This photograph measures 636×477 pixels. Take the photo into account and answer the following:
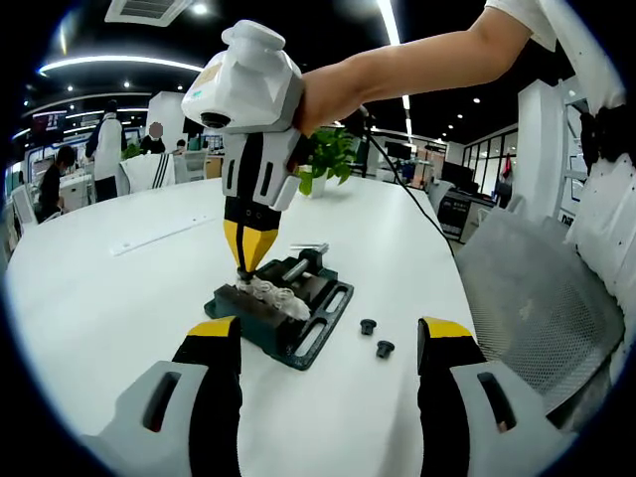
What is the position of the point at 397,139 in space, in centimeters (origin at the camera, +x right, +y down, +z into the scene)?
(220.6, -281.7, 574.3)

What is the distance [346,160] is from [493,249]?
671mm

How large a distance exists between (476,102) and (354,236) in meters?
5.077

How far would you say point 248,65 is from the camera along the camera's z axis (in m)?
0.094

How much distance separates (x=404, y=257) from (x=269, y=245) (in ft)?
1.103

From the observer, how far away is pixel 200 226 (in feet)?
1.485

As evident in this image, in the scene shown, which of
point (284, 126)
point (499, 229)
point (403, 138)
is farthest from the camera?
point (403, 138)

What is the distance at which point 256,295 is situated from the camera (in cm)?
19.4

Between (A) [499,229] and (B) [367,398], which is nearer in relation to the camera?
(B) [367,398]

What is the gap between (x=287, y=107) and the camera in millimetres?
131

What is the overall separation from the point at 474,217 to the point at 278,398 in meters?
3.086

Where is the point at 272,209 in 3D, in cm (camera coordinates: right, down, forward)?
(-4.3, -1.8, 16.6)

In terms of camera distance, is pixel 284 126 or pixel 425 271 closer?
pixel 284 126

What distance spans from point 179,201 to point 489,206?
3.199 meters

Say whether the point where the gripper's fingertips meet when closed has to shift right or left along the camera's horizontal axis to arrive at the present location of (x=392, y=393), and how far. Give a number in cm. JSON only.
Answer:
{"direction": "right", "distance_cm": 5.8}

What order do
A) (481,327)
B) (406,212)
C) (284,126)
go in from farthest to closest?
(406,212)
(481,327)
(284,126)

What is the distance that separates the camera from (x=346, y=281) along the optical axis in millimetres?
323

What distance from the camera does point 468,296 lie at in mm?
299

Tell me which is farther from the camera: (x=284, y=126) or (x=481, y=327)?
(x=481, y=327)

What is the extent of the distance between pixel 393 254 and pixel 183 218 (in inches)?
21.50

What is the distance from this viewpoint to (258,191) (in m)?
0.164

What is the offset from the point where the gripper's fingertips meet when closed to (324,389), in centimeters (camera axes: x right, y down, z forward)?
(-0.5, 8.2, 3.3)

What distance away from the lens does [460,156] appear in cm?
546.0

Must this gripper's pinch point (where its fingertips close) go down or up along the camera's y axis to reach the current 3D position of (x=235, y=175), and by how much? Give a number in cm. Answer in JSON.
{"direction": "up", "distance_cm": 11.1}

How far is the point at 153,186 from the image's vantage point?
0.787 m

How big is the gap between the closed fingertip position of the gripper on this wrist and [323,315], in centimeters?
12.4

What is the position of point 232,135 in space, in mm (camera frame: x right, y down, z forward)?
(-88, -90, 169)
